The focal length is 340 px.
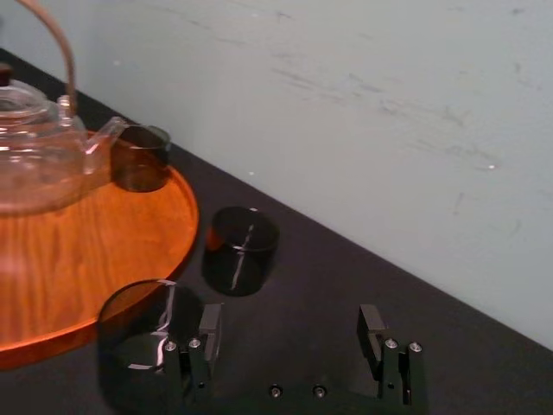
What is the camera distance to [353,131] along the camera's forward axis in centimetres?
41.5

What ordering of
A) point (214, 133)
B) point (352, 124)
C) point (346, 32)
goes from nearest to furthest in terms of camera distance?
point (346, 32), point (352, 124), point (214, 133)

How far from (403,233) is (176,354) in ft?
1.150

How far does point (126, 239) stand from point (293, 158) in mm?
238

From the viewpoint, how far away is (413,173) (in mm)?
399

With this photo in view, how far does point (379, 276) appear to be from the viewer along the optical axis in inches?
15.95

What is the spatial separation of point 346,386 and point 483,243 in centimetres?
24.1

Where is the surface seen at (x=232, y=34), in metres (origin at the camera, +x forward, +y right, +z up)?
(0.442, -0.060, 0.233)

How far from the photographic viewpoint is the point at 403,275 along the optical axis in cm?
42.1

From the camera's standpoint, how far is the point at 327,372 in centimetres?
27.4

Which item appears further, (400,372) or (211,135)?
(211,135)

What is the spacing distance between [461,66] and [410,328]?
0.887 feet

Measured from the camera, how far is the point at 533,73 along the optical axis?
315mm

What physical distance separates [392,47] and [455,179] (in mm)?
160

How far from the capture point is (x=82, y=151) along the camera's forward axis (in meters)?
0.345

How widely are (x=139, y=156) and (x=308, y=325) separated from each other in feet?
0.836

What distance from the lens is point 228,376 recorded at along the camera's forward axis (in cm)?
24.9

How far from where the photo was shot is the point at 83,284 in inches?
10.91

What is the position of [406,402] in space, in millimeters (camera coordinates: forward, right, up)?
(133, 51, -75)

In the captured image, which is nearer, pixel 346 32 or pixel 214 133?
pixel 346 32

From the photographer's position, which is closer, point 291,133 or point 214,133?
point 291,133

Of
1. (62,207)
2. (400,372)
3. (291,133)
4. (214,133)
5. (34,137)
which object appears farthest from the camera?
(214,133)

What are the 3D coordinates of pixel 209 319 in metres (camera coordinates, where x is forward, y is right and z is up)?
(0.164, -0.033, -0.052)
